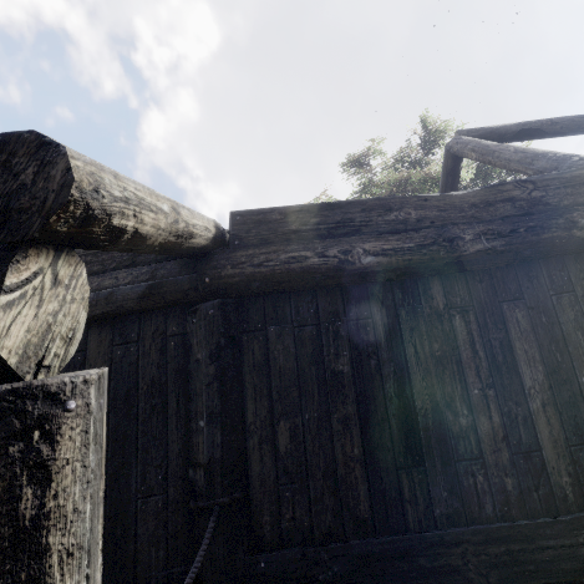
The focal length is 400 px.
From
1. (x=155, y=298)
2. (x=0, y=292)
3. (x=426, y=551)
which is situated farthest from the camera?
(x=155, y=298)

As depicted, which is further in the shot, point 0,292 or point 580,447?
point 580,447

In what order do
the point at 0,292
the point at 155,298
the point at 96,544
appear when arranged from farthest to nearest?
the point at 155,298 > the point at 96,544 > the point at 0,292

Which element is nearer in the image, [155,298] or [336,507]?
[336,507]

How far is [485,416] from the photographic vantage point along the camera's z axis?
3.32 meters

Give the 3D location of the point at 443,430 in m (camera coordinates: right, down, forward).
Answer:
(1.28, 1.14, 3.31)

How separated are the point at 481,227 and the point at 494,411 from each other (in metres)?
1.65

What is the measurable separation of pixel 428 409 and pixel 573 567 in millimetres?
1506

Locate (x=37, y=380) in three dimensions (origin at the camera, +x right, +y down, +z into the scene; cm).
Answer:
(-83, 28, 144)

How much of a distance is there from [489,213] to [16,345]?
12.2 feet

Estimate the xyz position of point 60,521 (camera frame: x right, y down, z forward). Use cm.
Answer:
(-72, 72, 141)

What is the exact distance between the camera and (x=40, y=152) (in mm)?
1514

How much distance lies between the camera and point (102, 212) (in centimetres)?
172

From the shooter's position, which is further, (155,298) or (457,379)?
(155,298)

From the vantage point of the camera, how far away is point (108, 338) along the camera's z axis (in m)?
3.76

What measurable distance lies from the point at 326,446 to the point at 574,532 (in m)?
2.00

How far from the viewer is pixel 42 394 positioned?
56.6 inches

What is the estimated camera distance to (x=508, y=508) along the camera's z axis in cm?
315

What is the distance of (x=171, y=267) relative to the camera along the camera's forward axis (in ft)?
12.3

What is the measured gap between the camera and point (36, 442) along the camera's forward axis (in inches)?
55.3

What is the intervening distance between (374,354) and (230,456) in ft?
4.72

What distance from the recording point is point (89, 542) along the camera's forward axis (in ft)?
4.80

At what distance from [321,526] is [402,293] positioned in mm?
2010
